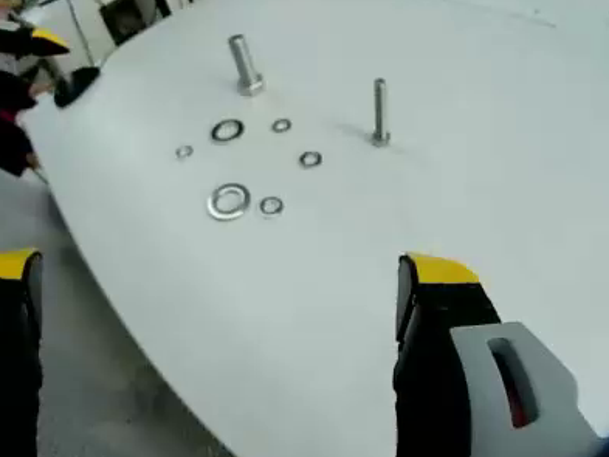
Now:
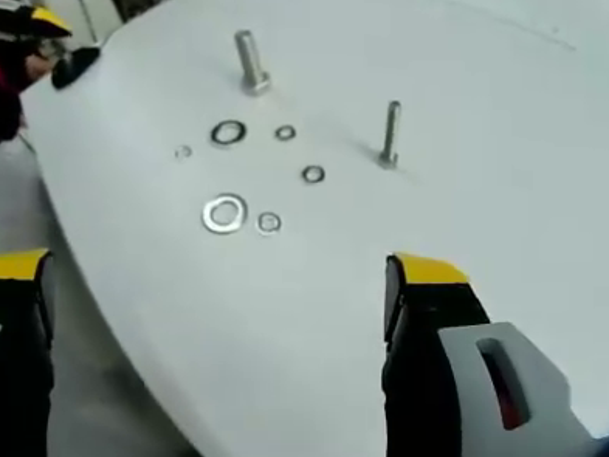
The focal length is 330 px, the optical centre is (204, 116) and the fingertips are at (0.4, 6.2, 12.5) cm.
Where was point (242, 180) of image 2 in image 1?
[243, 171]
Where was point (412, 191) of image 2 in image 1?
[406, 167]
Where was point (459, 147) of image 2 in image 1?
[450, 122]
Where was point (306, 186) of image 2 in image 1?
[304, 170]
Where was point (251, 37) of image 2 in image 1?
[244, 40]
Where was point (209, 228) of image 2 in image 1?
[213, 216]
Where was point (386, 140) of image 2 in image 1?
[377, 119]
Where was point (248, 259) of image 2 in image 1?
[252, 242]
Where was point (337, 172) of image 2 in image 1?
[333, 156]
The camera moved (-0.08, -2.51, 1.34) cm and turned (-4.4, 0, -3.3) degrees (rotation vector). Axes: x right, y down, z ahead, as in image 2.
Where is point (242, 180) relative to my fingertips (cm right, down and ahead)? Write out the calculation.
Match in image 1: (243, 171)
Lens distortion: small
Corrected for the turn = (243, 171) rotated by (4.4, 0, 3.3) degrees = (240, 147)
Shift in y = 147 - 180 = -33 px
Pixels from centre = 147 - 116 = 31 px
Depth = (focal length × move down - pixels from centre × move ahead) / shift = (330 × (-2.51) - 31 × 1.34) / (-33) = (-828.3 - 41.54) / (-33) = -869.84 / (-33) = 26.4 cm
Right of the camera = (x - centre x) × depth / focal length = (242 - 204) × 26.4 / 330 = 3.0 cm
Down from the camera = (y - centre y) × depth / focal length = (180 - 116) × 26.4 / 330 = 5.1 cm
From the fingertips = (right, down, depth) - fingertips = (3.0, 5.1, 26.4) - (0.4, 6.2, 12.5) = (2.6, -1.1, 13.9) cm
Would the fingertips close on that exact spot? no
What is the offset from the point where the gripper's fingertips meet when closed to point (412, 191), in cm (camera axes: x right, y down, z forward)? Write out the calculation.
Match in image 1: (406, 167)
Lens distortion: too large to triangulate
Depth ≈ 19.9 cm
Right of the camera ≈ 15.0 cm
Down from the camera ≈ 5.4 cm
From the fingertips = (right, down, depth) - fingertips = (15.0, 5.4, 19.9) - (0.4, 6.2, 12.5) = (14.6, -0.8, 7.4) cm
Would the fingertips close on that exact spot? no
